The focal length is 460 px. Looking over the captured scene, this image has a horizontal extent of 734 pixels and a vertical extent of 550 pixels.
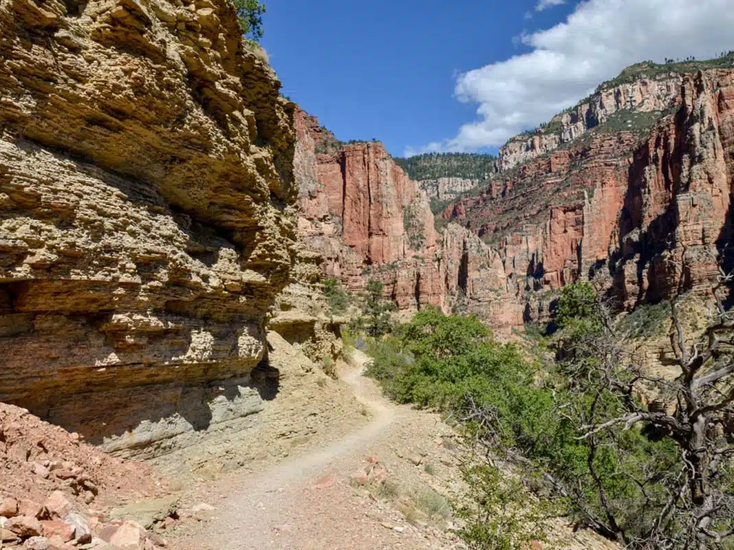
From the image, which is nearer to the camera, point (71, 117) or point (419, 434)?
point (71, 117)

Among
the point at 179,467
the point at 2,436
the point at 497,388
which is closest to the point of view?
the point at 2,436

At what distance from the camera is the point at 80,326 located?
8.38 metres

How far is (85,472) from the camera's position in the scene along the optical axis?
7.21m

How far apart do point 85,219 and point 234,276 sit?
14.3 ft

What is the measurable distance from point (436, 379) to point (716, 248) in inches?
2536

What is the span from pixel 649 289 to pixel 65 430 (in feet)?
271

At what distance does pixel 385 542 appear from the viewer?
24.7 feet

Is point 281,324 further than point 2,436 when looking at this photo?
Yes

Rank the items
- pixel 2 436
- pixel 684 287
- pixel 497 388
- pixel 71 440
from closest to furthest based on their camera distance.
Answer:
1. pixel 2 436
2. pixel 71 440
3. pixel 497 388
4. pixel 684 287

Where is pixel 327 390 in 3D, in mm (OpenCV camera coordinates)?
(-1452, 4242, 17018)

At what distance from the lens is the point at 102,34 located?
327 inches

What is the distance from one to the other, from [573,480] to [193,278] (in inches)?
441

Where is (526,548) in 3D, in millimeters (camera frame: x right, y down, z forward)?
(3071, 5282, 8901)

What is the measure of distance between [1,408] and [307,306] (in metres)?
14.6

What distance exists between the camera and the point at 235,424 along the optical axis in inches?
467

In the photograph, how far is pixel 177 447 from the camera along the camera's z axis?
9.88 metres

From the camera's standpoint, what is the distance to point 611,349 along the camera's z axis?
7.63m

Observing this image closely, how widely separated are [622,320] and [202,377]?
6681 centimetres

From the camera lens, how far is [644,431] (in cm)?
2772

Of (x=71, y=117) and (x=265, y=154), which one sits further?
(x=265, y=154)

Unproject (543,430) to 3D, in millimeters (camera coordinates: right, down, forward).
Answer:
(5717, 5065, 15013)

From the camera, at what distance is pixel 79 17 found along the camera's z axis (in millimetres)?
8384
